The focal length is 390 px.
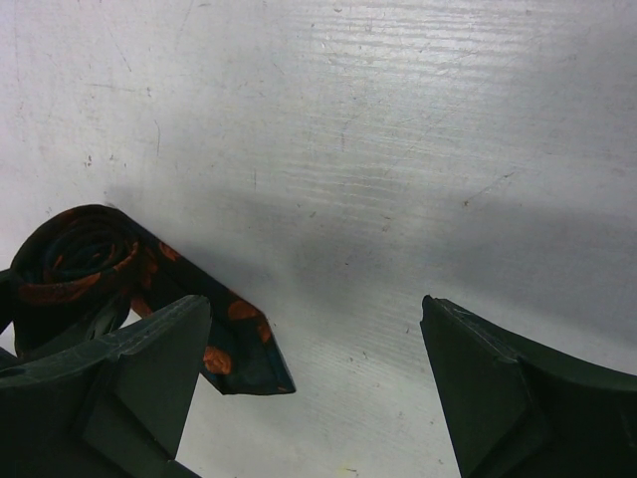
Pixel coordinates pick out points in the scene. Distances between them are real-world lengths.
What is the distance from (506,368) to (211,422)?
0.895ft

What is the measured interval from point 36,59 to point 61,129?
44 mm

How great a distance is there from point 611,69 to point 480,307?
9.6 cm

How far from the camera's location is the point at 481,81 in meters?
0.138

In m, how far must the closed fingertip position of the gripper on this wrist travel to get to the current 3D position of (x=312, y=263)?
0.052

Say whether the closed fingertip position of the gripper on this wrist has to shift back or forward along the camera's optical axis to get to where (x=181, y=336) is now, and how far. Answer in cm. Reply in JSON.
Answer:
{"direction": "back", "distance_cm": 3.1}

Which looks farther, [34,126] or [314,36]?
[34,126]

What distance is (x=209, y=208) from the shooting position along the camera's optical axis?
222mm

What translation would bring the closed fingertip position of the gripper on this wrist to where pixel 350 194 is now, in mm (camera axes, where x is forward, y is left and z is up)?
(28, -18, 38)

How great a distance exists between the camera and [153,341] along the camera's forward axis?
9.8 cm

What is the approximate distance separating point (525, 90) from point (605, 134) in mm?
29

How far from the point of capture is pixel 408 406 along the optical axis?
203mm

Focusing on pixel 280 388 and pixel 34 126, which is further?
pixel 34 126

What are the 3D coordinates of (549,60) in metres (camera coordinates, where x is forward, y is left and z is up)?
(0.126, -0.076, 0.058)

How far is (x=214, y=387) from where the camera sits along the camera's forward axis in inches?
11.04

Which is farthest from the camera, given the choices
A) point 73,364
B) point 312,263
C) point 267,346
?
point 267,346

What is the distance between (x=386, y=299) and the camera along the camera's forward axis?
18.7 cm

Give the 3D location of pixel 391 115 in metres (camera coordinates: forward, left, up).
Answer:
(0.156, -0.030, 0.049)

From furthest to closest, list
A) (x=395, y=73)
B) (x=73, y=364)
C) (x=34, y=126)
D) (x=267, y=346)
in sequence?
(x=34, y=126), (x=267, y=346), (x=395, y=73), (x=73, y=364)

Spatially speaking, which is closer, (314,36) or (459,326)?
(459,326)

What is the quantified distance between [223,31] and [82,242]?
0.492 ft

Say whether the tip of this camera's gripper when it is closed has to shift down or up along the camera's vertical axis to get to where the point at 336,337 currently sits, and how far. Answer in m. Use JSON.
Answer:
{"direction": "down", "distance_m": 0.034}

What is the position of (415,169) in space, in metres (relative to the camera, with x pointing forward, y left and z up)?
(0.160, -0.040, 0.028)

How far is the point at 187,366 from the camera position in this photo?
0.124 meters

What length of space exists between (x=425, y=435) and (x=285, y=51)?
0.201m

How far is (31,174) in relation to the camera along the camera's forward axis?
29.9 centimetres

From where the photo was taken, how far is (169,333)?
108 mm
